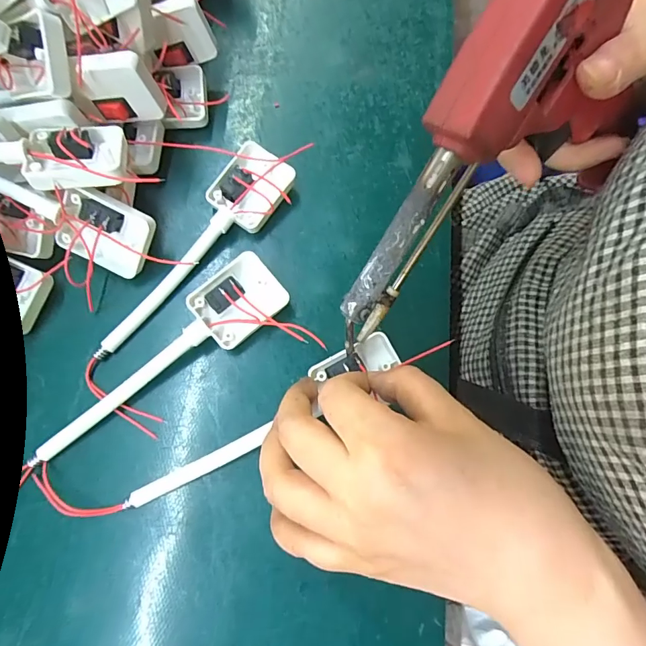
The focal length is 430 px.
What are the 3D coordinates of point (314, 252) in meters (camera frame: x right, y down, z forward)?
(-0.005, -0.044, 0.266)

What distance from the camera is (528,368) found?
11.05 inches

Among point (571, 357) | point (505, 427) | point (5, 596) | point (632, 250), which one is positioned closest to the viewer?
point (632, 250)

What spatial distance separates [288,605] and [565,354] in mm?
174

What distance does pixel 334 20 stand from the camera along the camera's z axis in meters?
0.325

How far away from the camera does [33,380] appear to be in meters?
0.237

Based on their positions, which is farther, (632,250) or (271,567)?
(271,567)

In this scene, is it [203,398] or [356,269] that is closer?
[203,398]

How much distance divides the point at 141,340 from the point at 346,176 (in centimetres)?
16.5

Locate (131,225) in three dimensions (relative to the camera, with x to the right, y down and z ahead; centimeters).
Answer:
(-10.6, -5.4, 23.7)

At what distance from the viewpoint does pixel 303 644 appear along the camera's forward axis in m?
0.201

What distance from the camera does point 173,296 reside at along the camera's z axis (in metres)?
0.253

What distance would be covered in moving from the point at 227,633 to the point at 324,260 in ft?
0.661

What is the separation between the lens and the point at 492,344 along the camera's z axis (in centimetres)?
30.8

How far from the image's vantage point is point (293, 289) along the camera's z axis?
0.848 feet

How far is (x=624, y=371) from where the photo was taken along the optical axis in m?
0.148

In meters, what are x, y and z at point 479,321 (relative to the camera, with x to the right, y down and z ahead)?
(0.125, -0.001, 0.341)

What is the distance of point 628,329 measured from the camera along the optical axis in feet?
0.489

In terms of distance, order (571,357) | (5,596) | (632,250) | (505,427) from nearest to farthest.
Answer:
1. (632,250)
2. (571,357)
3. (5,596)
4. (505,427)

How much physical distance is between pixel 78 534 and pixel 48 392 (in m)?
0.076

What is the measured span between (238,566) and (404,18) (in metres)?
0.384

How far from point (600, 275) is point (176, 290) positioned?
0.702 ft

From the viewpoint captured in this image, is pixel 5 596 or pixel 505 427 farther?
pixel 505 427
